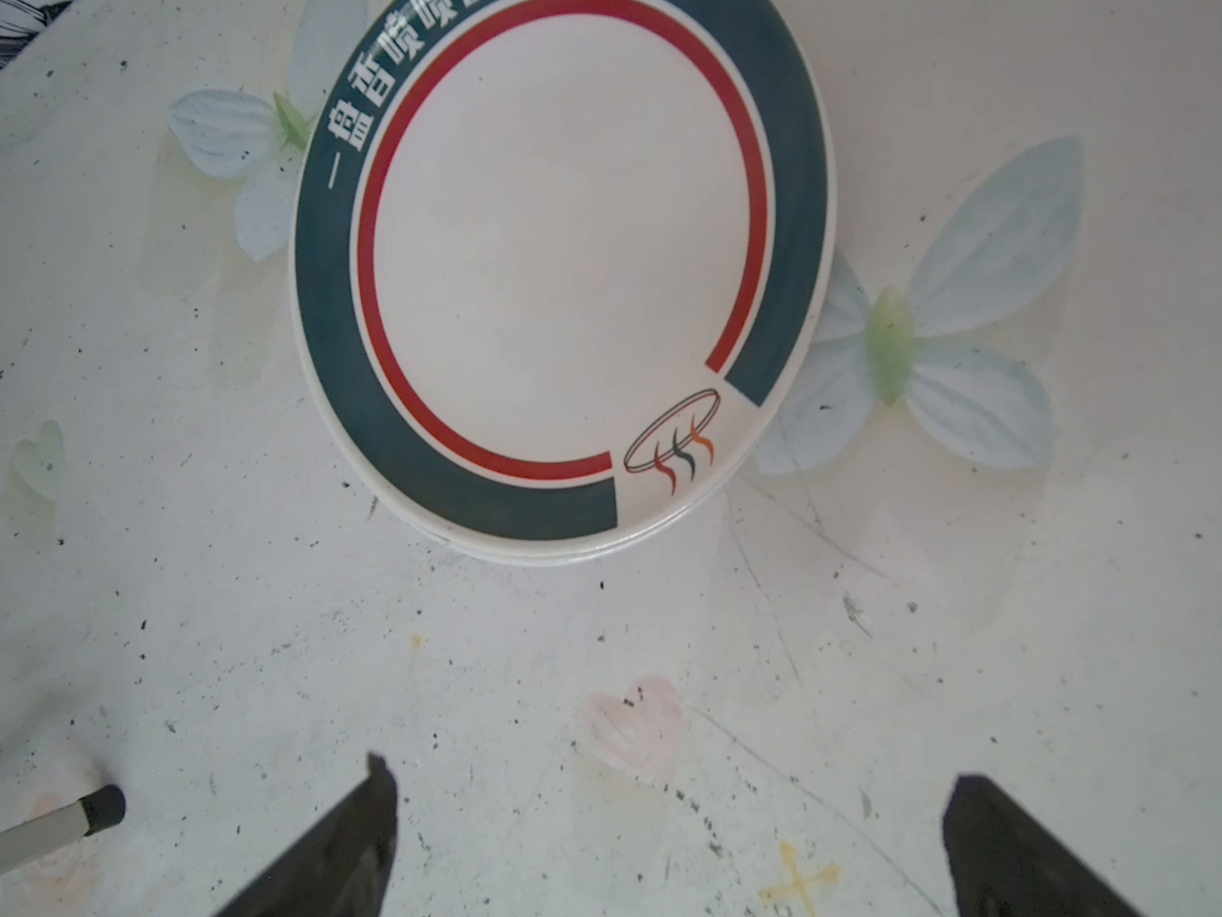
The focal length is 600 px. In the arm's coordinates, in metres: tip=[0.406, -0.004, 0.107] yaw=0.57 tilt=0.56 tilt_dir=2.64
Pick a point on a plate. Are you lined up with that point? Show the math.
Plate: pixel (567, 206)
Spot straight below the gripper: (754, 647)
Error right in the picture ~ -0.060 m
Error up in the picture ~ 0.134 m
Picture right, in the arm's axes = (cos(yaw), sin(yaw)) = (cos(0.57), sin(0.57)) = (0.842, 0.540)
Picture up, in the arm's axes = (-sin(yaw), cos(yaw)) = (-0.540, 0.842)
Move = error right * picture right + error up * picture up = -0.060 * (0.842, 0.540) + 0.134 * (-0.540, 0.842) = (-0.123, 0.080) m
Goal = tip + move = (0.406, -0.004) + (-0.123, 0.080) = (0.283, 0.076) m
Length of the move = sqrt((-0.123)**2 + 0.080**2) = 0.147 m
Lined up (within 0.02 m)? 0.147 >= 0.02, so no
